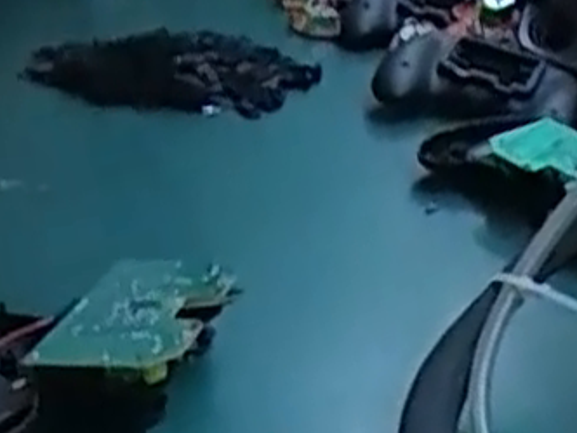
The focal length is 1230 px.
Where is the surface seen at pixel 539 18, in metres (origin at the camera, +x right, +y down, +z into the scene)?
(0.167, -0.132, 0.812)

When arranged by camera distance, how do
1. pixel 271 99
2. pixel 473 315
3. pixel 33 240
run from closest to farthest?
pixel 473 315, pixel 271 99, pixel 33 240

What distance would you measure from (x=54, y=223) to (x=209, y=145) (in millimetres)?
184

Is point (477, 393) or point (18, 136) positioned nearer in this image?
point (477, 393)

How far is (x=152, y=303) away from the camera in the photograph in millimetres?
474

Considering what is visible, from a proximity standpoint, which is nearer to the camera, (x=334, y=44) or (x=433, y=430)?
(x=433, y=430)

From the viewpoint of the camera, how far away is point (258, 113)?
75.7 cm

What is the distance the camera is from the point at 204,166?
0.819m

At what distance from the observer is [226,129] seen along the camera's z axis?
776 mm

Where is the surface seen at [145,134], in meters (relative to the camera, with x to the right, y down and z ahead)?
(-0.092, -0.052, 0.786)

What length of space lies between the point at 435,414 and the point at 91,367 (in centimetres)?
12.5

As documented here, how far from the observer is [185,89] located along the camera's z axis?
73.3 cm

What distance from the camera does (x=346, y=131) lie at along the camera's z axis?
0.757 m

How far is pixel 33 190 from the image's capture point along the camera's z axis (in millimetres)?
899

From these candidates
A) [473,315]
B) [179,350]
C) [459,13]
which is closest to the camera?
[179,350]

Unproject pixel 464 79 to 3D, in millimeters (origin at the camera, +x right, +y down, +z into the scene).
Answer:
(107, -84, 746)

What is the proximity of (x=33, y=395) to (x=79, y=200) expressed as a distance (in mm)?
460

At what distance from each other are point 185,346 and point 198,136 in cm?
36.8

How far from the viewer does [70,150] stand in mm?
834

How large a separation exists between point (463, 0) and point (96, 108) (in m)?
0.260

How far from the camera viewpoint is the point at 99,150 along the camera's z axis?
2.695ft

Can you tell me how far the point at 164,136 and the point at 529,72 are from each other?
0.233 meters

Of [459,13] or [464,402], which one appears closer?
[464,402]
